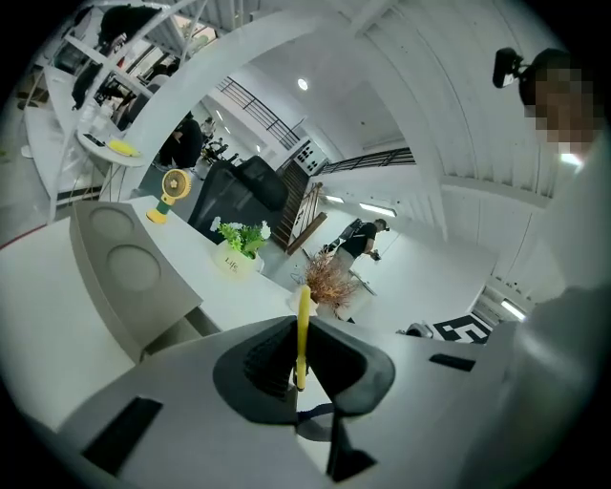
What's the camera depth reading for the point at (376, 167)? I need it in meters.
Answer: Close to 2.79 metres.
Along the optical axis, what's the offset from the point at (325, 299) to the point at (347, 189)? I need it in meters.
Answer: It's 3.69 metres farther away.
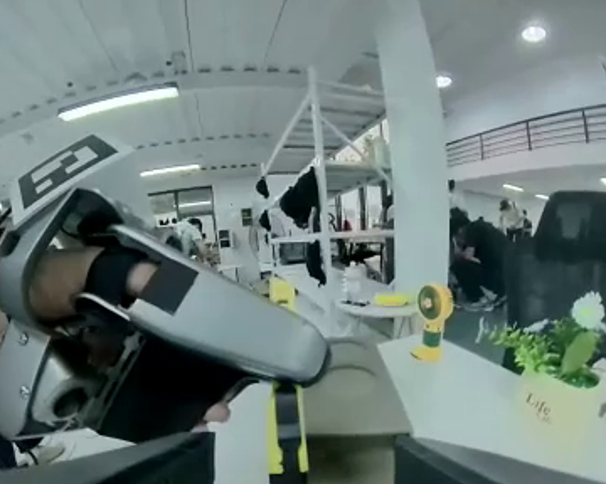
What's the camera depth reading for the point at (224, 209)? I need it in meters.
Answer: Close to 5.76 metres.
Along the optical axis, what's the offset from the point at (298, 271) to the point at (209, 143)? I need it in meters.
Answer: It's 1.56 metres farther away.
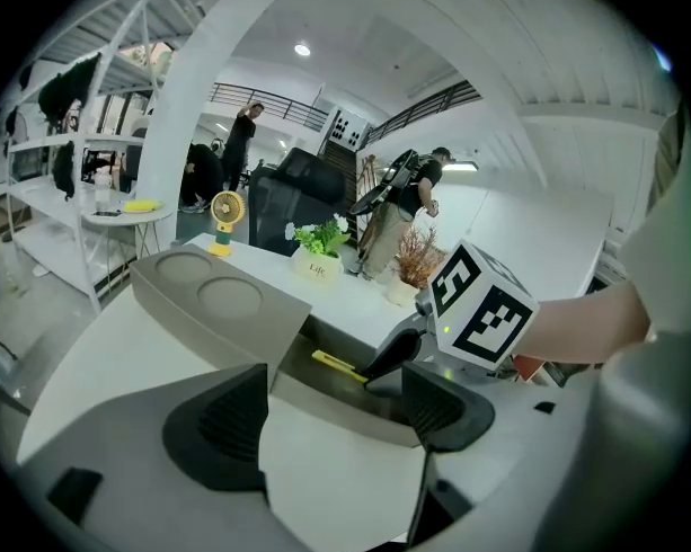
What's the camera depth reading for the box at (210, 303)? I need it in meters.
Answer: Close to 0.16 metres.
